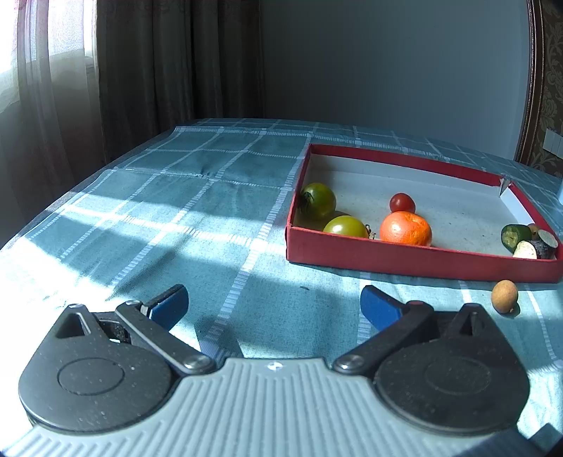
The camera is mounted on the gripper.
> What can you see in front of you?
A red-sided tray holding several small fruit-like items sits on a blue-green checked tablecloth, with a small tan object beside it and dark curtains behind.
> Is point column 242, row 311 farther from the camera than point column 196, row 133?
no
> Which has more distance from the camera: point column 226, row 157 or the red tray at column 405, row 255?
It's point column 226, row 157.
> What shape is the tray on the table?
The tray is rectangular.
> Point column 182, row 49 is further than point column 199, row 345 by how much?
Around 53.9 cm deeper.
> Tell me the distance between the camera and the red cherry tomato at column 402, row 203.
Roughly 22.8 cm from the viewpoint.
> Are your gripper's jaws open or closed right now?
Open
